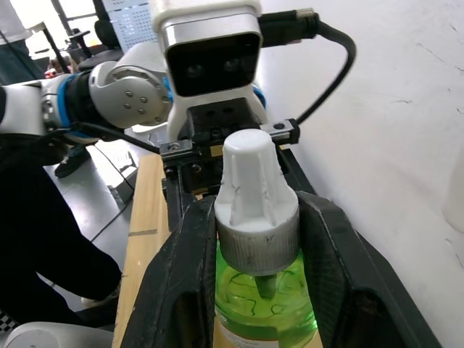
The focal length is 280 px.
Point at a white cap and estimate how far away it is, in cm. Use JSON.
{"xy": [256, 195], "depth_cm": 8.2}
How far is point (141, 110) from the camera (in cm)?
23.8
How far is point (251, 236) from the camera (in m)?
0.081
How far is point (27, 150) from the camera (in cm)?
25.6
